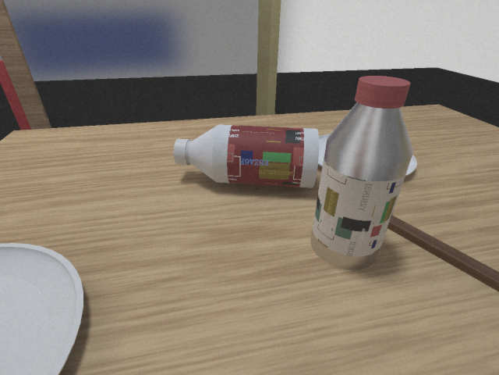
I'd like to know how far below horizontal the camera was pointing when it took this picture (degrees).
32 degrees
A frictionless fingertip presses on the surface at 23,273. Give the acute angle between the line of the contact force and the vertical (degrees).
18 degrees
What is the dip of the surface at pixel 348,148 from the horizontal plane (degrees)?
60 degrees
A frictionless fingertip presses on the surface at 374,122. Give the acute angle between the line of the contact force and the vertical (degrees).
60 degrees
